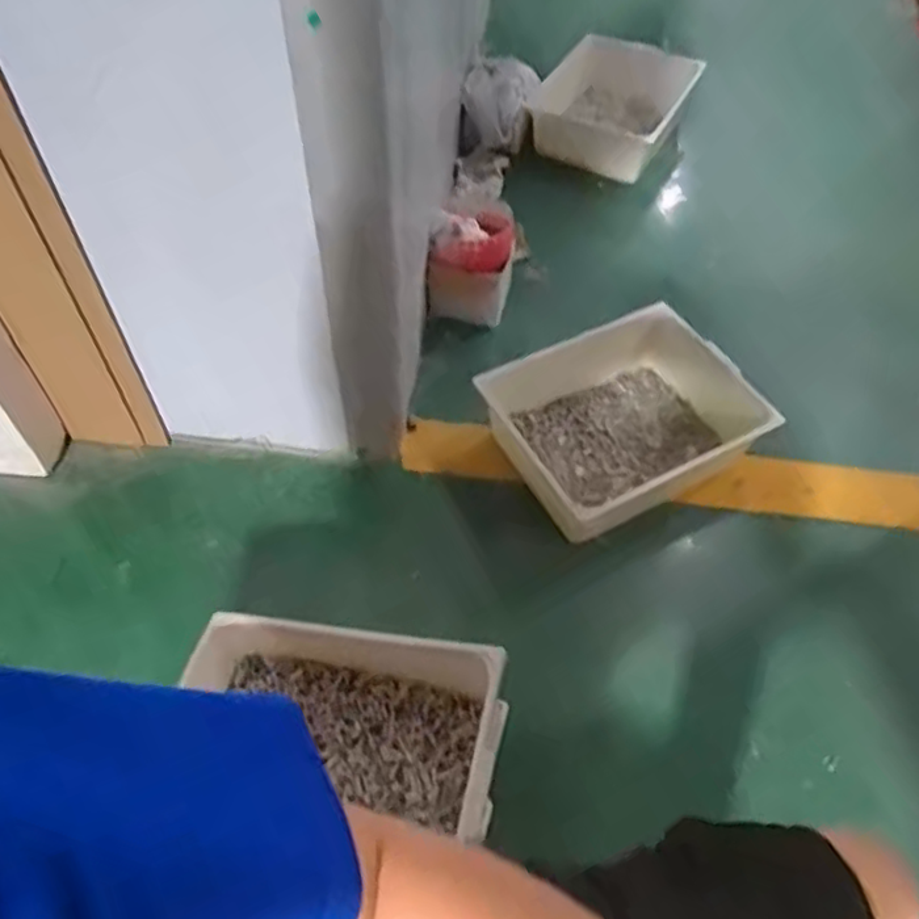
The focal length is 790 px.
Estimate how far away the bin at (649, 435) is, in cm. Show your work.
Edge pixels: (515, 467), (732, 361)
True size ≈ 36.8 cm
Apparent size = √((732 - 515)² + (467 - 361)²) = 242 px
Distance from the camera = focal length × true size / apparent size = 790 × 36.8 / 242 = 120.1 cm
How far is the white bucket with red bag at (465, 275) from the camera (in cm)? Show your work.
Edge pixels: (489, 208), (489, 328)
True size ≈ 20.7 cm
Apparent size = 328 - 208 = 120 px
Distance from the camera = focal length × true size / apparent size = 790 × 20.7 / 120 = 136.3 cm
